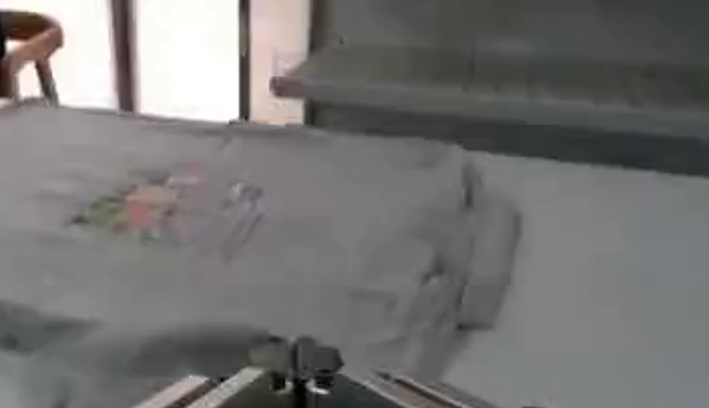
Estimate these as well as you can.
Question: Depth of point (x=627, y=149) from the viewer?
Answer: Somewhere near 152.6 cm.

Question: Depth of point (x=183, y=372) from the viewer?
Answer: Somewhere near 33.0 cm.

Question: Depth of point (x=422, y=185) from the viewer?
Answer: Somewhere near 59.3 cm.

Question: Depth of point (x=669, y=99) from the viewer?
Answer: Somewhere near 123.1 cm.

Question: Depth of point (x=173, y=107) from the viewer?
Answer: Somewhere near 204.9 cm.

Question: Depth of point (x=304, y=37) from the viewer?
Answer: Somewhere near 183.1 cm.

